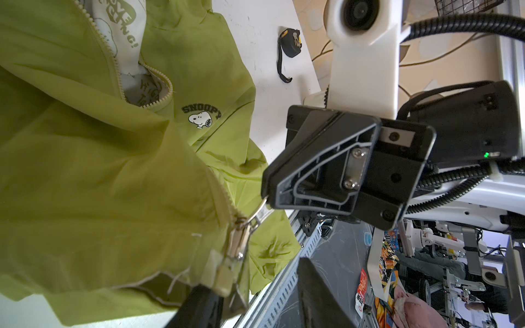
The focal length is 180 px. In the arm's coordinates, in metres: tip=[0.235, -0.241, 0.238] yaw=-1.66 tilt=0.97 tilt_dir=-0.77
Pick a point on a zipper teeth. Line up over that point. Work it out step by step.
Zipper teeth: pixel (99, 33)
Going straight down, the gripper lands at: (151, 232)
Error right in the image ≈ -0.085 m
Error up in the image ≈ 0.189 m
Image right, in the arm's axes = (cos(yaw), sin(yaw)) = (cos(-1.66), sin(-1.66)) = (-0.089, -0.996)
Image up, in the arm's axes = (-sin(yaw), cos(yaw)) = (0.996, -0.089)
Move = error right × image right + error up × image up = -0.085 × (-0.089, -0.996) + 0.189 × (0.996, -0.089) = (0.196, 0.068) m
New position = tip + move = (0.235, -0.241) + (0.196, 0.068) = (0.431, -0.173) m
Distance to move = √(0.196² + 0.068²) = 0.207 m
Lined up to begin with (within 0.02 m)? 0.207 ≥ 0.02, so no
